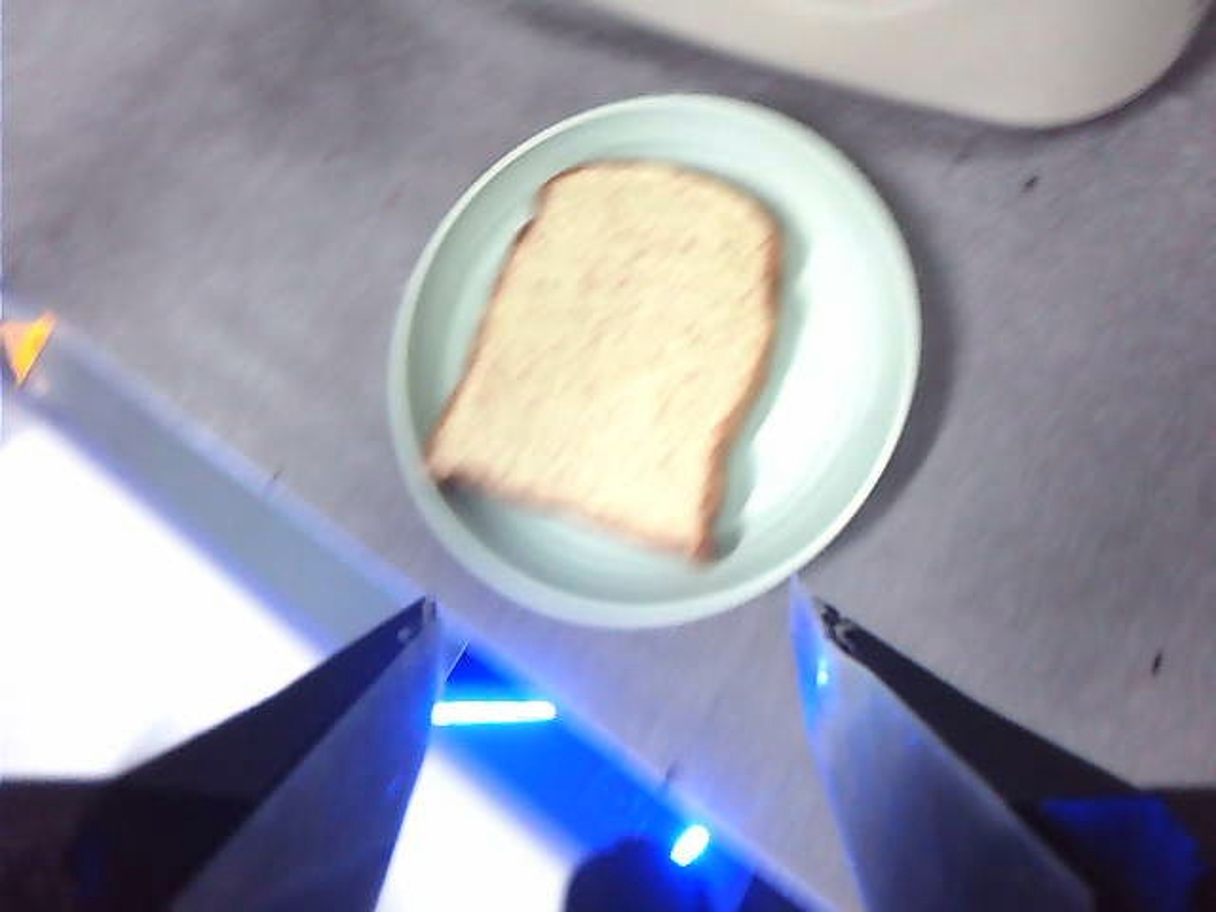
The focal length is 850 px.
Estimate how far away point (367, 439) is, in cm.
37.6
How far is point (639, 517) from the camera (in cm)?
30.4
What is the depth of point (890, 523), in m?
0.297
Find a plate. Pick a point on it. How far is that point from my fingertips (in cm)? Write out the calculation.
Where the fingertips would meet: at (622, 618), depth ≈ 13.4 cm
Plate: at (855, 363), depth ≈ 30.2 cm
Forward = object depth - fingertip depth = 30.2 - 13.4 = 16.8 cm
Right of the fingertips ≈ 8.2 cm
Down from the fingertips ≈ -5.7 cm
Total distance = √(forward² + right² + down²) = √(16.8² + 8.2² + (-5.7)²) = 19.5 cm
